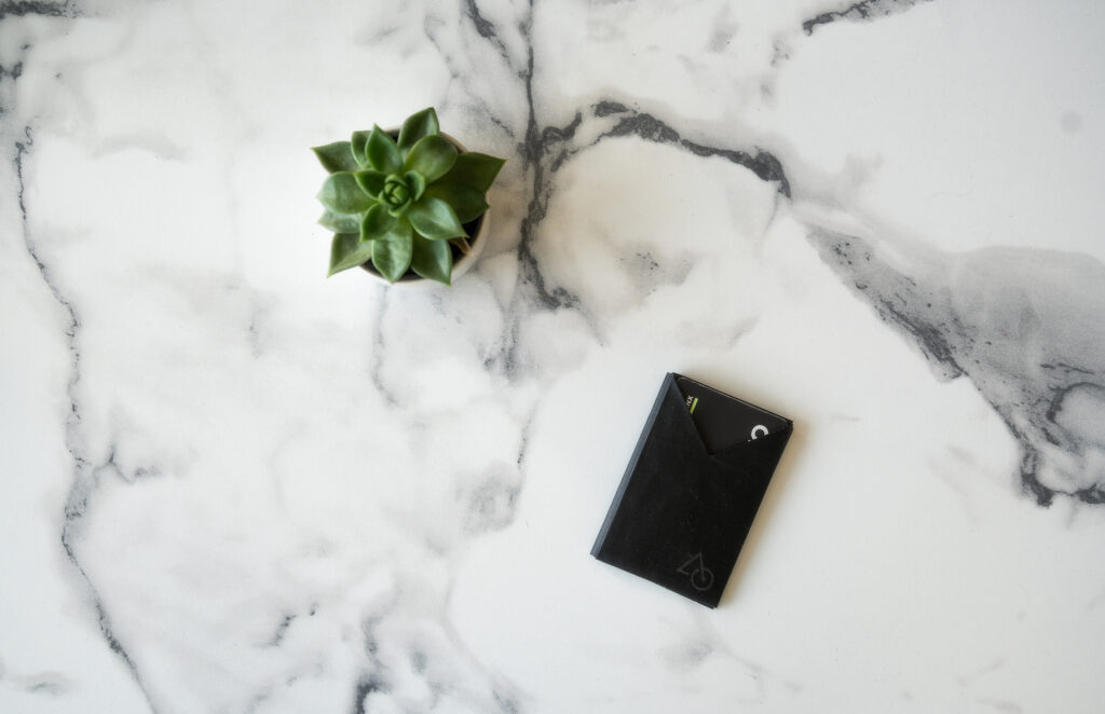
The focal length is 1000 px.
Operator: what length is the black card holder wallet at (693,490)
Use cm. Return JSON.
Robot: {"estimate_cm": 9.6}
Operator: Does the succulent rosette at (403,197) fit in 4 cm of space side to side? Return JSON.
Robot: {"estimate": false}
Operator: Can you tell how far the black card holder wallet at (693,490) is from the camera (cm)? Return JSON.
Robot: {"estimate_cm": 48.1}
Operator: Let me know whether the black card holder wallet at (693,490) exceeds 10 cm in width. Return JSON.
Robot: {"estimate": false}
Operator: Tell me the distance from the viewpoint to the credit card in wallet at (725,415). Use cm. Return JSON.
Robot: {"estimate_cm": 47.9}
